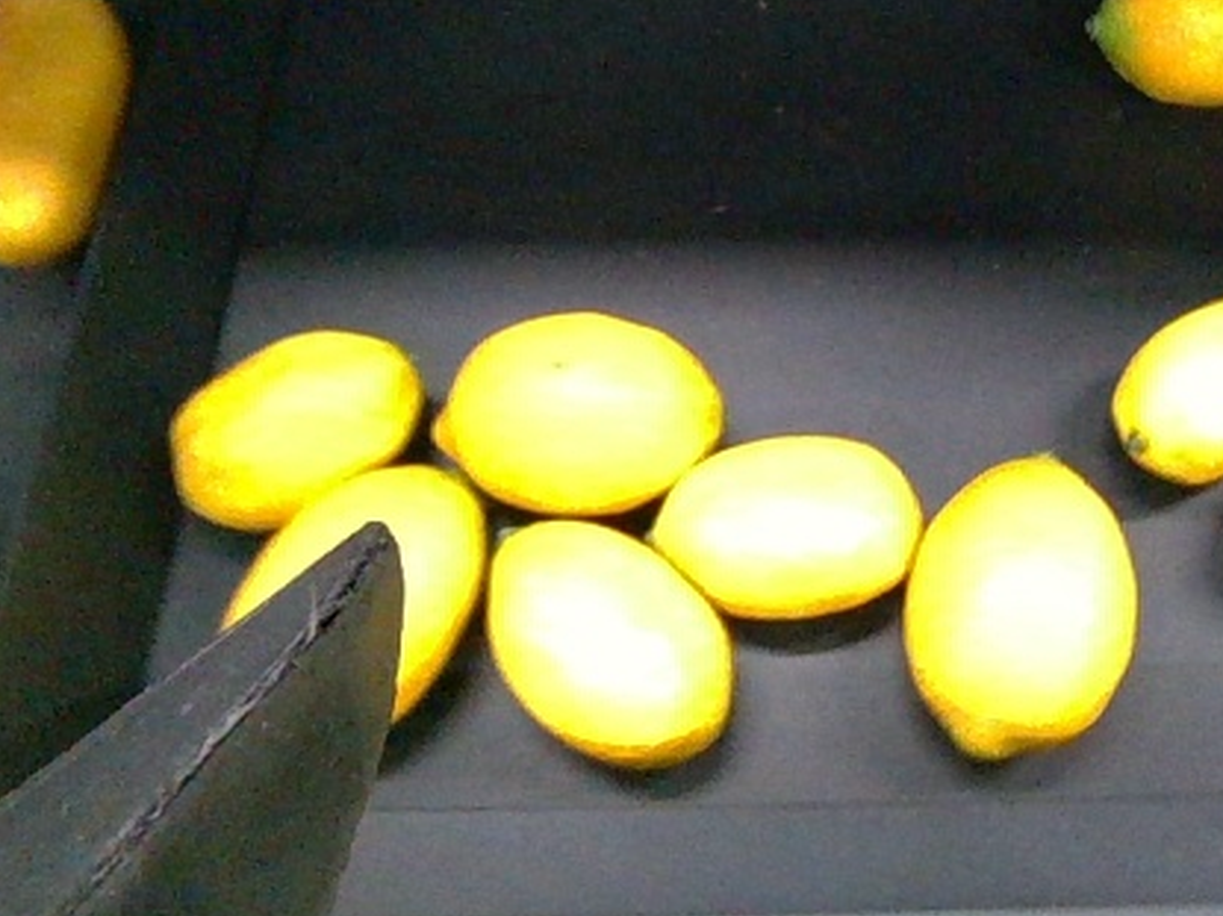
Am I right that the lemon is wider than 100 millimetres? True or false? False.
What's the distance from my viewpoint to the lemon (mm)? A rough figure will do. Spell it out. Three hundred thirty-three millimetres.
